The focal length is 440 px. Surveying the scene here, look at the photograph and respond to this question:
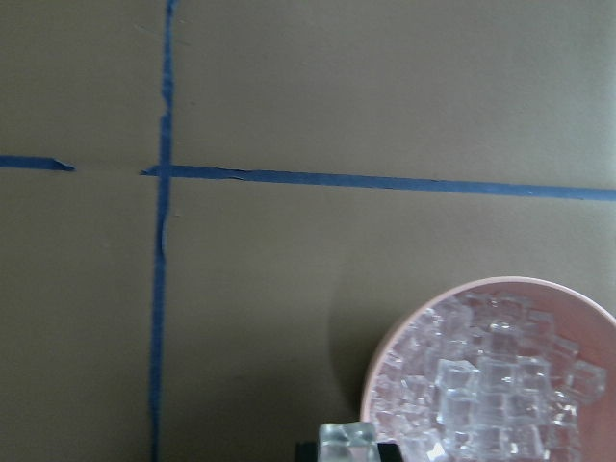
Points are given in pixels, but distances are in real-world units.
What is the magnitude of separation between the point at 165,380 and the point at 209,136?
215 millimetres

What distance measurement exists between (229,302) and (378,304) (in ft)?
0.43

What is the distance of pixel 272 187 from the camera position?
0.39 m

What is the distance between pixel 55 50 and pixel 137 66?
72 mm

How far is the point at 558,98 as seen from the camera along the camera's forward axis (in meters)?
0.40

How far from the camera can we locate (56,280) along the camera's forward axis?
1.252 ft

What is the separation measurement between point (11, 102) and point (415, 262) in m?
0.38

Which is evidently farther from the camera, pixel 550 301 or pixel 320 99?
pixel 320 99

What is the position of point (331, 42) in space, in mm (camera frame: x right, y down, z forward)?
(20, -164, 390)

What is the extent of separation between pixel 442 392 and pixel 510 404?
0.05 meters

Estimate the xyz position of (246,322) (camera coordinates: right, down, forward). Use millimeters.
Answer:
(-54, 81, 387)

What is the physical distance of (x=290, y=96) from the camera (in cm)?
38.9

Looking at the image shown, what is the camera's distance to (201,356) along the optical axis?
15.17 inches

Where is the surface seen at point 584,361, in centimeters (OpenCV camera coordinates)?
(21.2, 10.1, 34.1)

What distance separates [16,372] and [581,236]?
507 mm

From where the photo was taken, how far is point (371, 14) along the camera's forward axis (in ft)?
1.28

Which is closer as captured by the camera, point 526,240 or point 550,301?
point 550,301

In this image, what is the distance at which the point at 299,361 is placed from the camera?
15.28 inches

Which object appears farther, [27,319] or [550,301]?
[27,319]

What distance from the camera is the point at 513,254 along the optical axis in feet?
1.29

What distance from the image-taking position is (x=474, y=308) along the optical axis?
350 millimetres
